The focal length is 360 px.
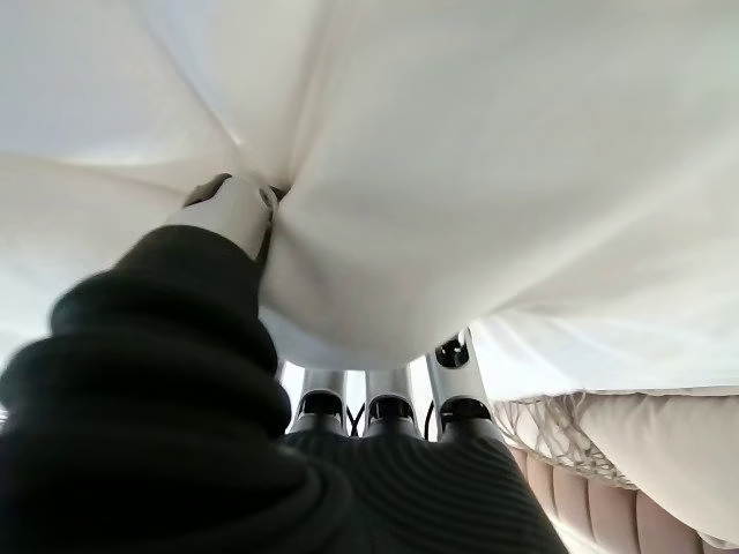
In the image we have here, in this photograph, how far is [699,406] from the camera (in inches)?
17.80
